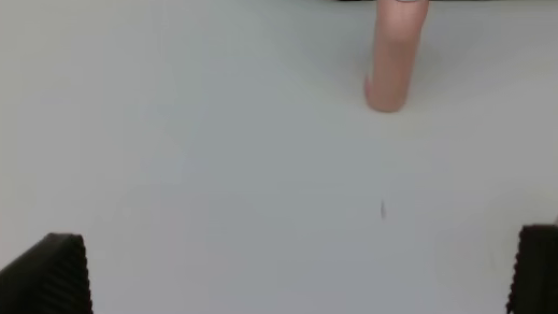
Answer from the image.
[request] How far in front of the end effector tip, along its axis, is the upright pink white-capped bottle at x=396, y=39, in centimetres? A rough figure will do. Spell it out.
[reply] twenty-nine centimetres
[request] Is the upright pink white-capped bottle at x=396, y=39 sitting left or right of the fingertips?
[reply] right
